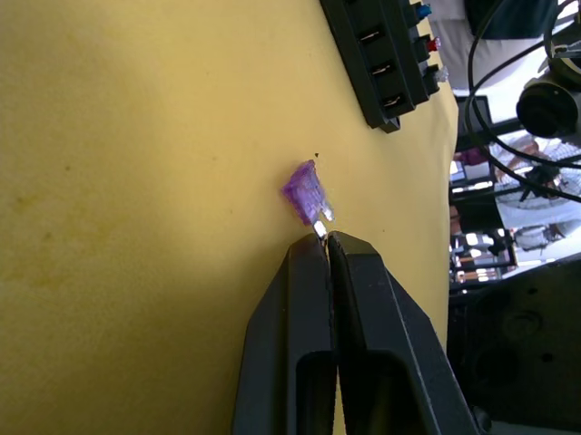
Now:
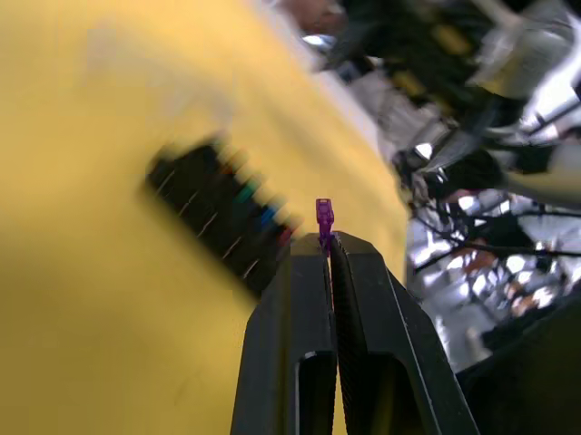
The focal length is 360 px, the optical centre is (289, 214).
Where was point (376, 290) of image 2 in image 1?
on the gripper
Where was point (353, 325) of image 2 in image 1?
on the gripper
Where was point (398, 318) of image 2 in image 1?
on the gripper
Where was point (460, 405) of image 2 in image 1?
on the gripper
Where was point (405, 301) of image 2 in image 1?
on the gripper
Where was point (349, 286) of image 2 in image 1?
on the gripper
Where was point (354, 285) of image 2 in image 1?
on the gripper
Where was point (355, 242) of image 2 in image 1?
on the gripper
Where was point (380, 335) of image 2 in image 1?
on the gripper
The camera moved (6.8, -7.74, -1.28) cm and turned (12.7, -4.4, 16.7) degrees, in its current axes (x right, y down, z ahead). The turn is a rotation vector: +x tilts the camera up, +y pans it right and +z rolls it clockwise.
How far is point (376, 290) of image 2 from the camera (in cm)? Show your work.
Match in image 1: it moves with the camera, so can't triangulate
Estimated depth ≈ 6.7 cm
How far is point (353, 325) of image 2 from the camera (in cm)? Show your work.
Match in image 1: it moves with the camera, so can't triangulate
Estimated depth ≈ 6.3 cm
